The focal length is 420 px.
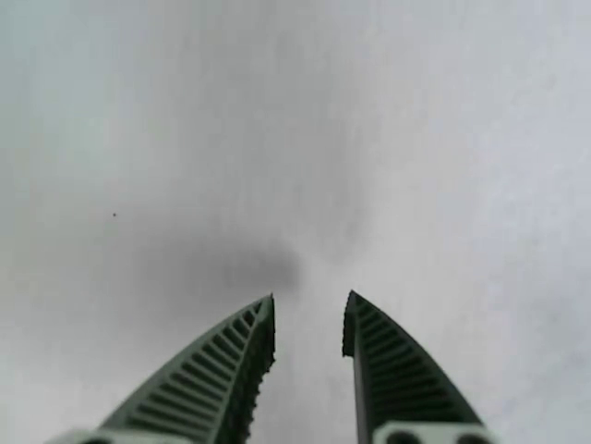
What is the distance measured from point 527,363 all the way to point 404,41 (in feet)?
0.379

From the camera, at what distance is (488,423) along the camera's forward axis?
144 mm

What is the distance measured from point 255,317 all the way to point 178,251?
0.147 ft

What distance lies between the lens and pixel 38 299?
14.8 cm

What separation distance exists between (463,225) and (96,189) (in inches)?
4.96

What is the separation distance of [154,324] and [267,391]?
46mm

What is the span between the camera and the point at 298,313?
144 millimetres

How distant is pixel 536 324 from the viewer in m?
0.141

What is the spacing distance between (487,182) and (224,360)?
101 mm

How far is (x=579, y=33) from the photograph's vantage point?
136 mm

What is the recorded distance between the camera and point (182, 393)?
0.291ft

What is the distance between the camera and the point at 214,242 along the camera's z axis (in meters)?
0.144

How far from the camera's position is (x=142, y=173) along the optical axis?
0.473ft

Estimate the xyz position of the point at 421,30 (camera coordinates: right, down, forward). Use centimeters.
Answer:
(4.1, -6.4, 13.8)

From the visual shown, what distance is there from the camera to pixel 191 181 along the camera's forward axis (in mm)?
144

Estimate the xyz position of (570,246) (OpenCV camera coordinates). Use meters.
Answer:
(0.091, 0.008, 0.139)

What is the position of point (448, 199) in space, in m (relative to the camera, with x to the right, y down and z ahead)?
(0.051, -0.008, 0.140)

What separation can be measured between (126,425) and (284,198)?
83 mm
